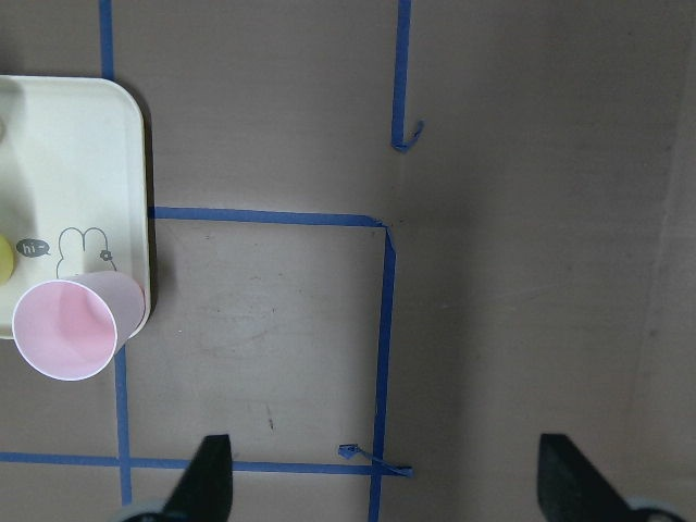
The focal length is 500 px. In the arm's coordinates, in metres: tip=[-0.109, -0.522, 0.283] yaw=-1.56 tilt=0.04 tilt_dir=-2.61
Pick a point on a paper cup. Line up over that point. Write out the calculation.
Paper cup: at (71, 323)
Spot straight below the gripper: (361, 280)
Error right in the image ~ -0.246 m
Error up in the image ~ -0.025 m
Image right, in the arm's axes = (cos(yaw), sin(yaw)) = (cos(-1.56), sin(-1.56)) = (0.011, -1.000)
Image up, in the arm's axes = (-sin(yaw), cos(yaw)) = (1.000, 0.011)
Move = error right * image right + error up * image up = -0.246 * (0.011, -1.000) + (-0.025) * (1.000, 0.011) = (-0.028, 0.246) m
New position = tip + move = (-0.109, -0.522) + (-0.028, 0.246) = (-0.137, -0.276) m
Distance to move = sqrt((-0.028)**2 + 0.246**2) = 0.248 m
Already lined up (within 0.02 m)? 0.248 >= 0.02, so no
